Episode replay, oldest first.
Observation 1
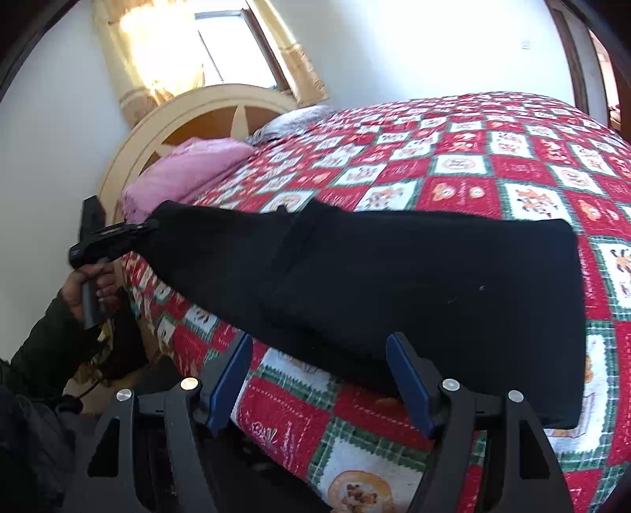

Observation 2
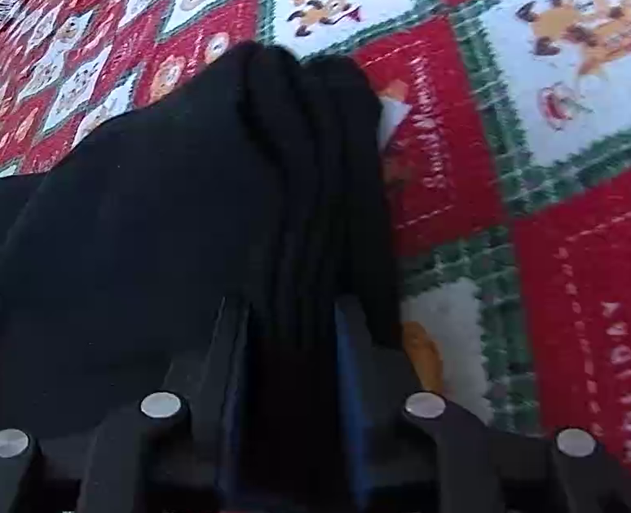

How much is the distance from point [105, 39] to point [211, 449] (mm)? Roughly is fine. 447 mm
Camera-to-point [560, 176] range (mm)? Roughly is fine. 119 mm
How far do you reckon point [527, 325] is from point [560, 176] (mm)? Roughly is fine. 40 mm
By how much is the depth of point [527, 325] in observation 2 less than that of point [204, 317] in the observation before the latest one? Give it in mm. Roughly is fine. 160 mm
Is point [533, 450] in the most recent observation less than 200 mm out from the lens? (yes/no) yes
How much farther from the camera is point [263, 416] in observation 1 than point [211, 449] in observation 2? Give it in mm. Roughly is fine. 89 mm
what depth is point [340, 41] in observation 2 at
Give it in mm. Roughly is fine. 200 mm
